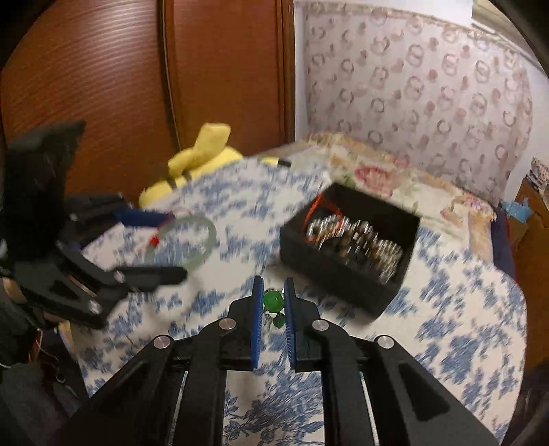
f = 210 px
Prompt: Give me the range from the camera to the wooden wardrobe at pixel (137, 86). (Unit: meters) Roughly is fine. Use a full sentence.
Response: The depth of the wooden wardrobe at pixel (137, 86) is 0.53 m.

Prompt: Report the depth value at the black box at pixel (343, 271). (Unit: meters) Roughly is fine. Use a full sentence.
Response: From the viewpoint of this photo, the black box at pixel (343, 271) is 0.18 m away.

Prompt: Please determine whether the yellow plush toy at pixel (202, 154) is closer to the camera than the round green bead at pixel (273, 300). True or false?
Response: false

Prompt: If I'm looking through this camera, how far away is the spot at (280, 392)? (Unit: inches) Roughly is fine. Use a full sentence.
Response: Relative to the camera, the spot at (280, 392) sits at a depth of 6 in.

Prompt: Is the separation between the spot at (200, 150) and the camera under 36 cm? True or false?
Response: false

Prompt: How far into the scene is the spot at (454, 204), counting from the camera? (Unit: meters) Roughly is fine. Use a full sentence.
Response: The spot at (454, 204) lies at roughly 0.79 m from the camera.

